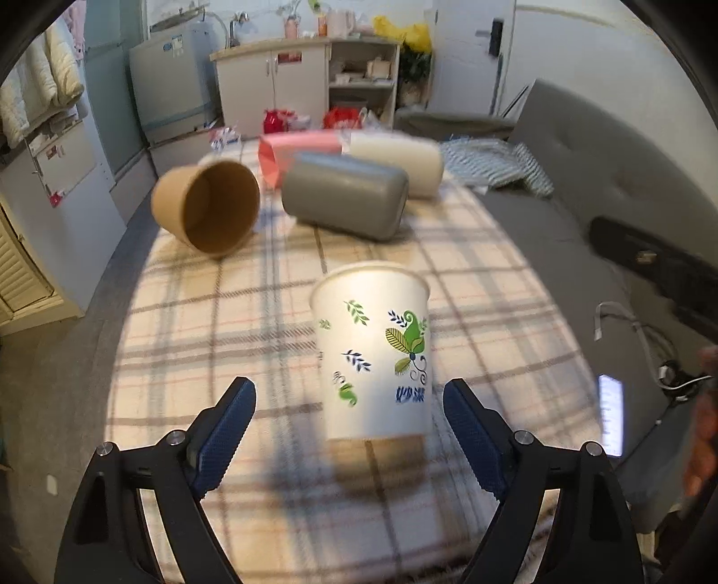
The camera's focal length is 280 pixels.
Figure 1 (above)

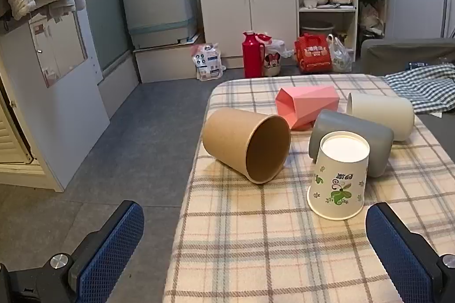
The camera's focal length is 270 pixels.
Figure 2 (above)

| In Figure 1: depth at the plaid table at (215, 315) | 0.20 meters |
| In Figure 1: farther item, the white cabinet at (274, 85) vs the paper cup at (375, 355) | the white cabinet |
